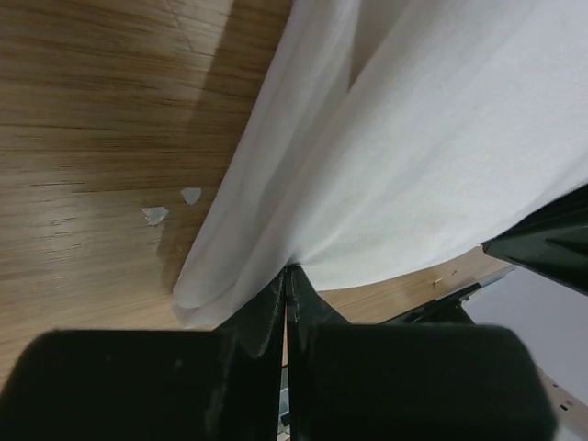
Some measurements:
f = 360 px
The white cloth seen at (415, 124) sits 78 millimetres from the gripper's fingertips.
